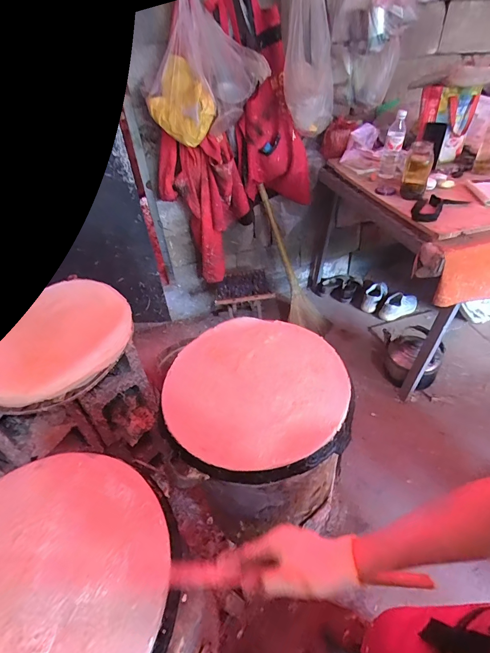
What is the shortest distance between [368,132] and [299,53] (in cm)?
50.1

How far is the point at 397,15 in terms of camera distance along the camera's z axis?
3.585ft

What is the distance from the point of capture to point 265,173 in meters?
1.591

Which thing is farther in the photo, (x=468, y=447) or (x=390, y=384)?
(x=390, y=384)

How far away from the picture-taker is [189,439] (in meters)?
0.655

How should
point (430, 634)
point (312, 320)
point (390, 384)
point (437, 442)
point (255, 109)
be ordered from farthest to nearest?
point (312, 320) → point (390, 384) → point (437, 442) → point (255, 109) → point (430, 634)

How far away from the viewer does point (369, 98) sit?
4.473ft

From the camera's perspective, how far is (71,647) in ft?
1.442

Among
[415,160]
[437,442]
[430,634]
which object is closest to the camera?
[430,634]

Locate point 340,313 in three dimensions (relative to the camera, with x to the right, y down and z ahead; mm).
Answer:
(591, -81, 2191)

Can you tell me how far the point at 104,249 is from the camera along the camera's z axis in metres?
1.524

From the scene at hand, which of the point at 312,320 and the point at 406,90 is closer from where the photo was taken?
the point at 406,90

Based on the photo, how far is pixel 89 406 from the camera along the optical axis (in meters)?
1.012

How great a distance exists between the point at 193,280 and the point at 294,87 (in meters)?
1.134

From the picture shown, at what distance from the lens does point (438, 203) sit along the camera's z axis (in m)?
1.229

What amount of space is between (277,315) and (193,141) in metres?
1.133

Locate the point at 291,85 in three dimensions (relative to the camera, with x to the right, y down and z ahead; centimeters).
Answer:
(16.2, -84.8, 124.5)

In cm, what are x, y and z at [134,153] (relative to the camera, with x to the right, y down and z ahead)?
(-48.2, -75.4, 154.3)

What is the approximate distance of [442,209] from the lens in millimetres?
1174

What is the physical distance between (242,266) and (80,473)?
167.2 cm

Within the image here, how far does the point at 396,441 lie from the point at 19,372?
1416mm

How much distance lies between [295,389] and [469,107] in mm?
1423

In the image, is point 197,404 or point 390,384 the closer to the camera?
point 197,404
